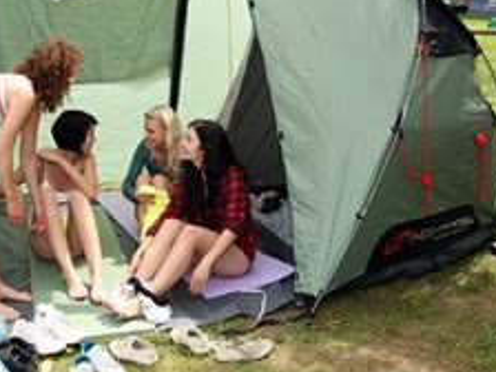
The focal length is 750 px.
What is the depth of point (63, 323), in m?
3.432
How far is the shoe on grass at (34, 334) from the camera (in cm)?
333.2
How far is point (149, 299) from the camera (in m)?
3.583
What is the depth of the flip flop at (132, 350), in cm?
321.7
